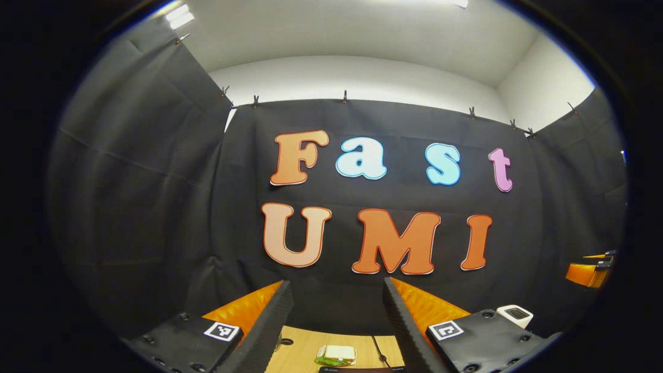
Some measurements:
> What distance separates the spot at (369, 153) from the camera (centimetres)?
Around 91.0 centimetres
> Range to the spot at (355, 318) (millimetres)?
Around 688 millimetres
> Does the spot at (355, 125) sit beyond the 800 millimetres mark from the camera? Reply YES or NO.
YES
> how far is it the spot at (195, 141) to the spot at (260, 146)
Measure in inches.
Around 15.1 inches
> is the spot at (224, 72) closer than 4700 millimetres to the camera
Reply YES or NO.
YES
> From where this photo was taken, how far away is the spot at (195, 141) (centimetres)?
Around 79.2 centimetres
